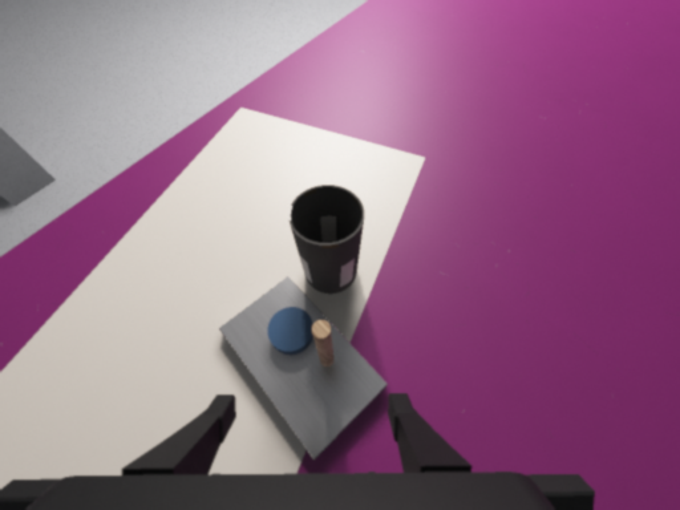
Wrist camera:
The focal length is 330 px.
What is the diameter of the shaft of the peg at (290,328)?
32mm
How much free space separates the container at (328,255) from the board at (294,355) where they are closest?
10mm
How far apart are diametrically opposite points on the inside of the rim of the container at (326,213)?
47mm
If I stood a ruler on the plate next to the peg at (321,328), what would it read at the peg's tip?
66mm
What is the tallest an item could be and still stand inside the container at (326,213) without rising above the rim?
75mm
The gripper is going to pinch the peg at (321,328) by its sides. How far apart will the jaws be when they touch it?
10mm
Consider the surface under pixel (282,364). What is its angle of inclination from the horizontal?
0°
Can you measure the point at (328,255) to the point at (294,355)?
77mm
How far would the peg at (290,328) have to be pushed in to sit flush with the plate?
10mm
